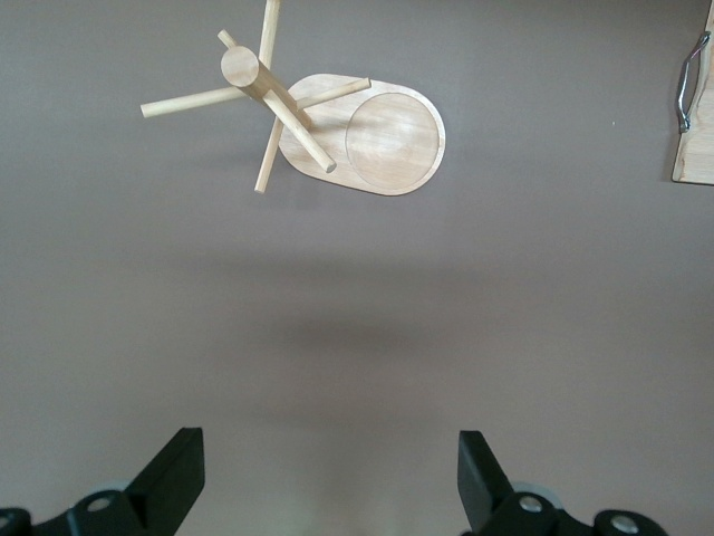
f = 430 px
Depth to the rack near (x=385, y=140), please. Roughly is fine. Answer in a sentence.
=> The rack near (x=385, y=140) sits about 541 millimetres away.
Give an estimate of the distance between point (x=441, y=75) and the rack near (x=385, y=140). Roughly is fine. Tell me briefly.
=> Looks like 104 millimetres.
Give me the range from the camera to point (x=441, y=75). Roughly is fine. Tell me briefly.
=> Roughly 533 millimetres from the viewpoint.
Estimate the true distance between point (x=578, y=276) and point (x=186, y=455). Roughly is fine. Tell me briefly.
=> Roughly 579 millimetres.
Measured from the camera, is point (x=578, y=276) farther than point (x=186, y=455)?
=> yep
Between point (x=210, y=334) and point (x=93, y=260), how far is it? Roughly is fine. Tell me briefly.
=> Best guess: 186 millimetres.
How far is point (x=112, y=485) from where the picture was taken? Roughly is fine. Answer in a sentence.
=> Point (x=112, y=485) sits about 665 millimetres away.
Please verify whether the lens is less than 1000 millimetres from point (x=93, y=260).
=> yep
